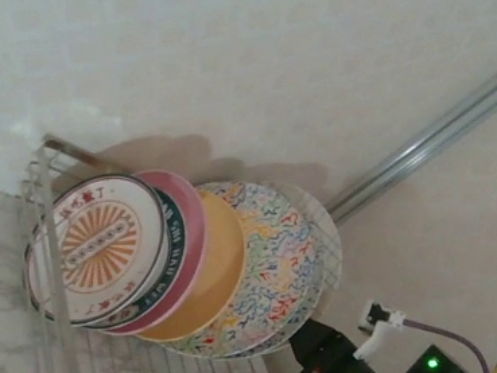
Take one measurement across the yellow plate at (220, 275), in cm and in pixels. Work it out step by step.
Physical size ≈ 17.1 cm
Opposite edges: (176, 339), (232, 208)
Size in the image = √((232 - 176)² + (339 - 208)²) = 142 px
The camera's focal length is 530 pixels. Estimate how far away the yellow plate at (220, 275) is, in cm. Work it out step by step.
Depth = focal length × physical size / size in the image = 530 × 17.1 / 142 = 63.8 cm
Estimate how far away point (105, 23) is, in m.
0.529
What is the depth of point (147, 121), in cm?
65.0
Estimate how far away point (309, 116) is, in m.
0.733
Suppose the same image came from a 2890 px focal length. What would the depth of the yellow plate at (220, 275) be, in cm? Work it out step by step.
Depth = focal length × physical size / size in the image = 2890 × 17.1 / 142 = 348.0 cm
